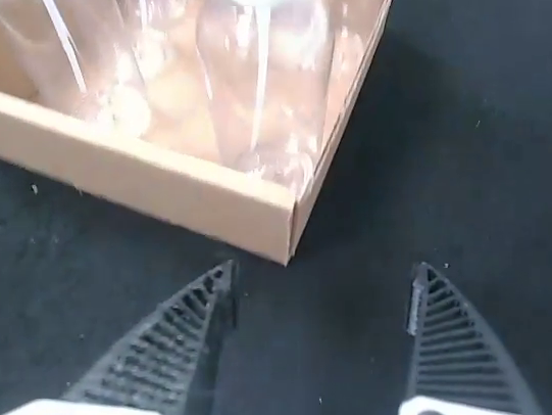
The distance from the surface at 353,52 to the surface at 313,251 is 10.5 centimetres.
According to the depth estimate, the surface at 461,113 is 21.1 centimetres from the camera.
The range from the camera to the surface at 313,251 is 18.6 centimetres.
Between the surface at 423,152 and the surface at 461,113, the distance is 2.8 centimetres.
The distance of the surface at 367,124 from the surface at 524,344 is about 10.8 centimetres.
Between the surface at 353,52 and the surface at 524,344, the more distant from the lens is the surface at 353,52.
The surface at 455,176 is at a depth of 19.7 centimetres.
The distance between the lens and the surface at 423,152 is 20.3 centimetres.
